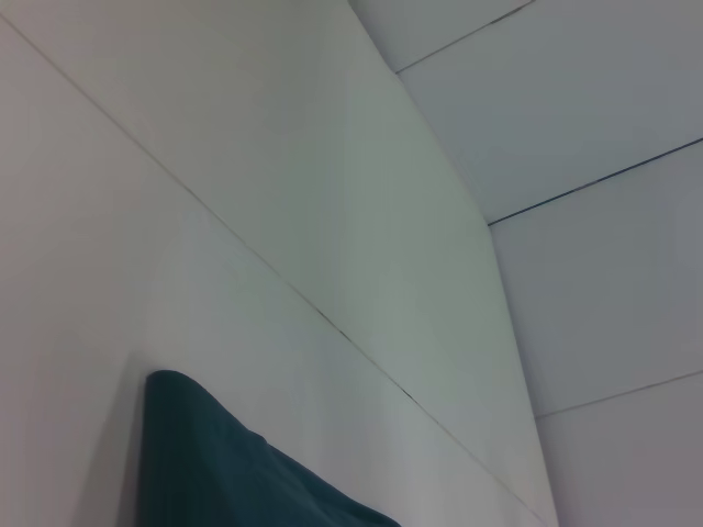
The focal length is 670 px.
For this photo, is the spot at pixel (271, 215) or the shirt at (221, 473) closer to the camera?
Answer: The shirt at (221, 473)
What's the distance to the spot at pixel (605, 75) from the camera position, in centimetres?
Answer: Approx. 101.3 centimetres
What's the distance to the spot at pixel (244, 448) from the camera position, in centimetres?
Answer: Approx. 31.0 centimetres
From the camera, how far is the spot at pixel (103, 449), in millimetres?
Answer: Approx. 266 millimetres
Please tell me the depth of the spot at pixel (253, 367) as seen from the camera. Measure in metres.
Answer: Approx. 0.381 metres
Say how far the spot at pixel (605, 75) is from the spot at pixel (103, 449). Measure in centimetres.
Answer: Approx. 96.2 centimetres
